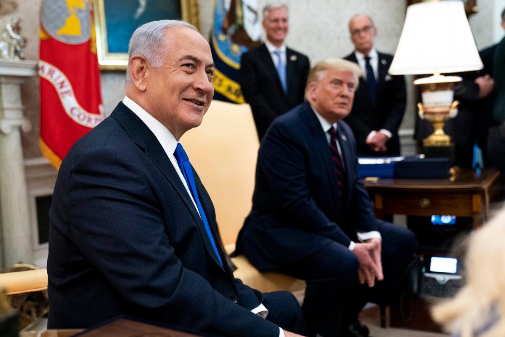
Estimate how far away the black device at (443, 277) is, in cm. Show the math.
Edges: (421, 277), (462, 277)
Real span ≈ 22.9 cm
Span in pixels = 462 − 421 = 41 px
Focal length ≈ 520 px
Depth = focal length × real span ÷ span in pixels = 520 × 22.9 ÷ 41 = 290.4 cm
